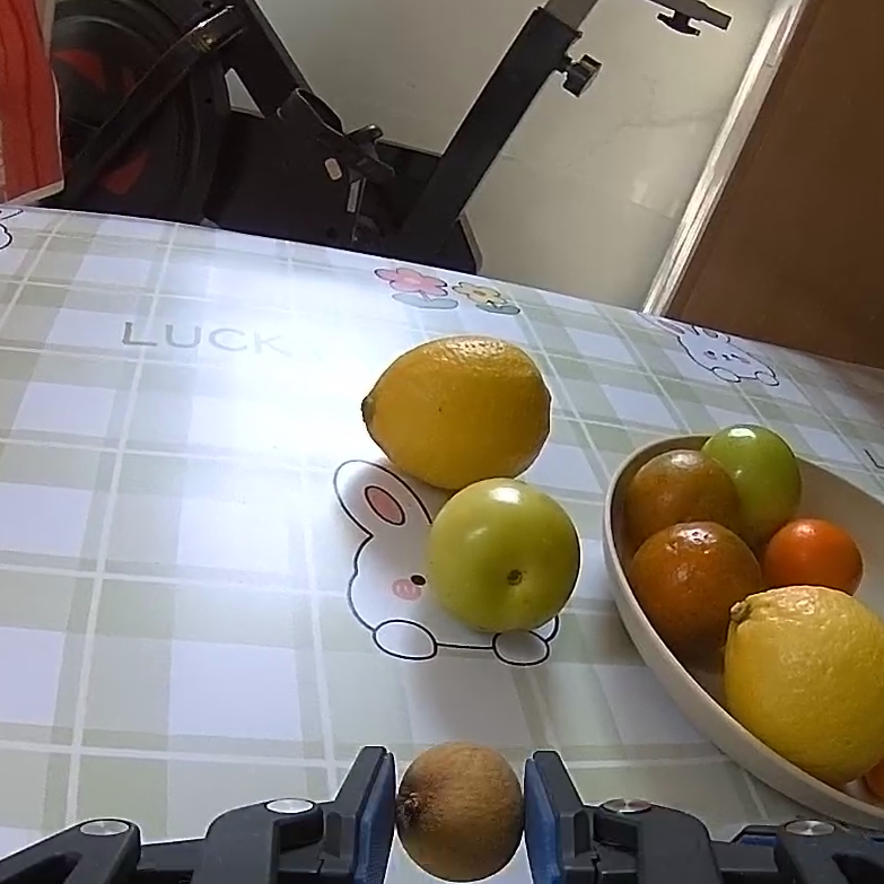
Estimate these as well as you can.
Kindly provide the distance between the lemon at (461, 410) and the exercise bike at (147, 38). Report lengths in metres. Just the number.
1.006
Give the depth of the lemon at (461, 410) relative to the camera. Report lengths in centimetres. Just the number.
27.3
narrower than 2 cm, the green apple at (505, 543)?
No
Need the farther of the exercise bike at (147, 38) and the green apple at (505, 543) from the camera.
exercise bike
